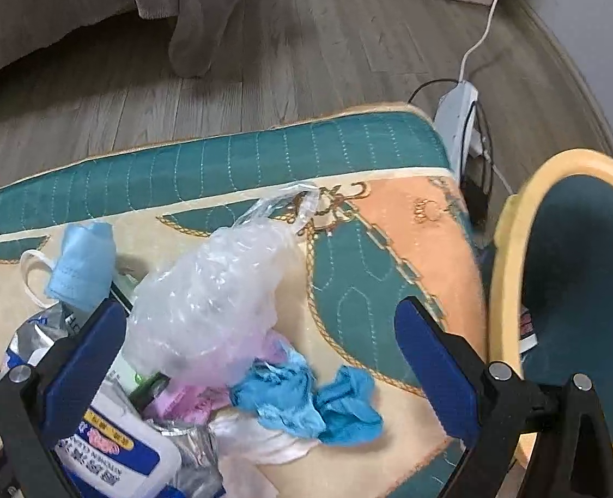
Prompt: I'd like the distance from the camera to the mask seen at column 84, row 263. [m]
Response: Roughly 0.153 m from the viewpoint.

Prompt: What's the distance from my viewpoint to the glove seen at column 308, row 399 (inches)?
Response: The depth is 5.8 in.

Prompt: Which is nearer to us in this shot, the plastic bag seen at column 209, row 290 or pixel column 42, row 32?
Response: The plastic bag seen at column 209, row 290, it seems.

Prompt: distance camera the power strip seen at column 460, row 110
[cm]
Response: Estimated at 43.5 cm.

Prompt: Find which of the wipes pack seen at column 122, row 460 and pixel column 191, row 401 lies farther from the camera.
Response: Pixel column 191, row 401, by depth.

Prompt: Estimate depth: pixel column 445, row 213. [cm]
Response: About 21.3 cm.

